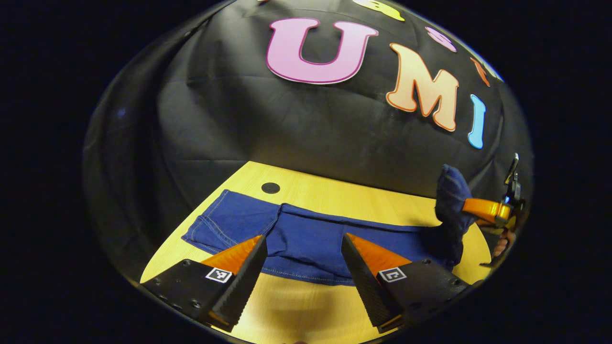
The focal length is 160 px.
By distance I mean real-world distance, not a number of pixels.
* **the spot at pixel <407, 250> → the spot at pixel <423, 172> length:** 371mm
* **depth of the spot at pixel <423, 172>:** 469mm
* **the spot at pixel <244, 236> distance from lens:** 254mm
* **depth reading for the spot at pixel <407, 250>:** 262mm
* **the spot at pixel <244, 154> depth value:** 514mm
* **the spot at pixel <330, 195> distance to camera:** 440mm
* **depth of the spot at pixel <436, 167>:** 444mm
